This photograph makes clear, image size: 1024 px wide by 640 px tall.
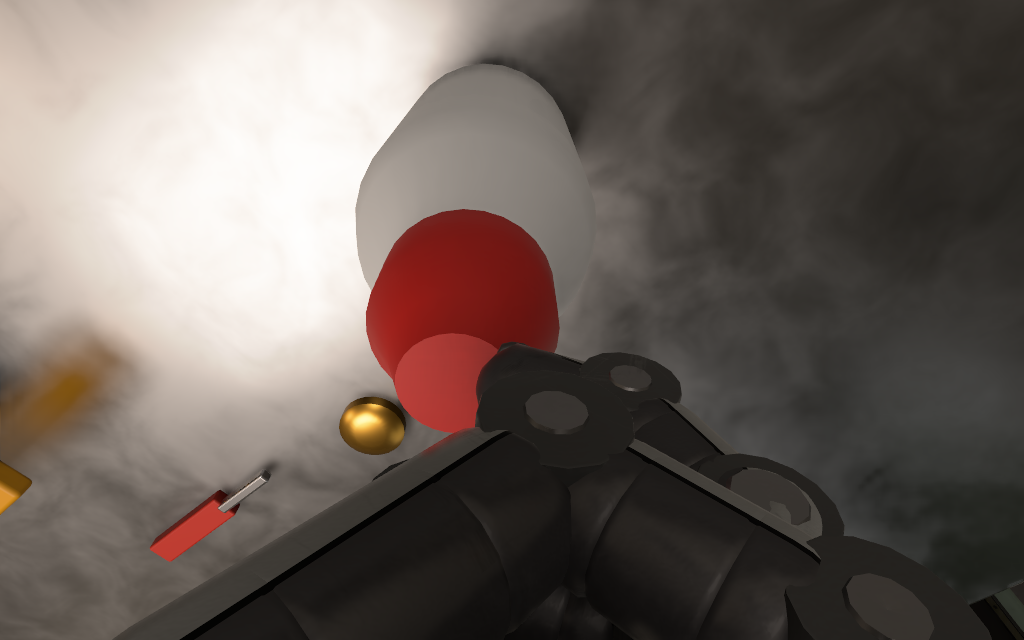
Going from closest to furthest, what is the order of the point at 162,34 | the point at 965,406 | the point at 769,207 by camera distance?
1. the point at 162,34
2. the point at 769,207
3. the point at 965,406

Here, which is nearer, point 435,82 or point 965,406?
point 435,82

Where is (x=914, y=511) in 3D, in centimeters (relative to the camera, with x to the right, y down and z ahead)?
(30.4, 14.4, 46.7)

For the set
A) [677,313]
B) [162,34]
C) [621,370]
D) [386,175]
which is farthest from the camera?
[677,313]

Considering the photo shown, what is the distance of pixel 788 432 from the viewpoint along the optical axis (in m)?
0.430

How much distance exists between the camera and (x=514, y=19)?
0.305 m

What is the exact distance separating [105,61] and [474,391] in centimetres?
29.9

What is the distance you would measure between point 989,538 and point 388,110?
1.775 ft

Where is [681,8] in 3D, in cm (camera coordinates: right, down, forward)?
(8.3, -15.2, 30.3)

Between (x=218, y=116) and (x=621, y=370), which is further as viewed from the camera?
(x=218, y=116)

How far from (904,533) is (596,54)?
430 mm

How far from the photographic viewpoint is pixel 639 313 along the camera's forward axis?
1.261 ft

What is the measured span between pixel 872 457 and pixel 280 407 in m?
0.416

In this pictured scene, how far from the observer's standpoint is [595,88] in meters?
0.320

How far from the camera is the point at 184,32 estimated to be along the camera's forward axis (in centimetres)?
30.7

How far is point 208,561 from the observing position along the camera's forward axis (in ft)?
1.612

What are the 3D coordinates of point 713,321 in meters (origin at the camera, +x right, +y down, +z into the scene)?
(0.126, 0.001, 0.387)

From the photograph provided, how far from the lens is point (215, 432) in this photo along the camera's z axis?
1.407ft

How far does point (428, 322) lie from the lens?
140 millimetres

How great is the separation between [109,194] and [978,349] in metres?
0.535

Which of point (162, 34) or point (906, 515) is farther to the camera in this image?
point (906, 515)

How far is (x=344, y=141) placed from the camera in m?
0.333

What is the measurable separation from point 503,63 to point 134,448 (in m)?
0.363
